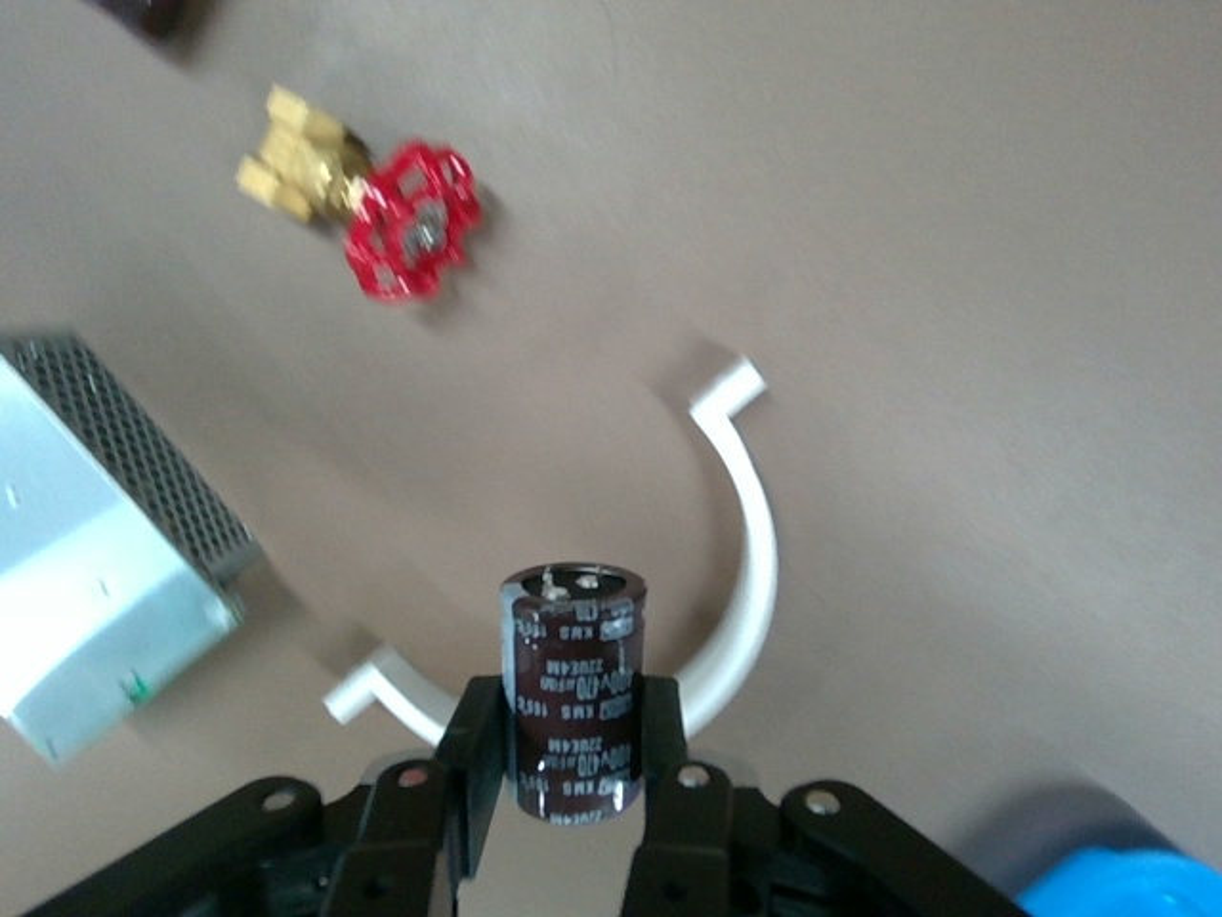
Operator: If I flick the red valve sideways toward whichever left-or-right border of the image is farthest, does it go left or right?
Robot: right
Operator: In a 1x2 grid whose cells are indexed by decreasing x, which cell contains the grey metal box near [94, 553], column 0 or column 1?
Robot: column 1
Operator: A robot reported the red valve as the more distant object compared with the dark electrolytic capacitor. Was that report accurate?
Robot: yes
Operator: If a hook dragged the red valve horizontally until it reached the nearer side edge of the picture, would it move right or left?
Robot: left
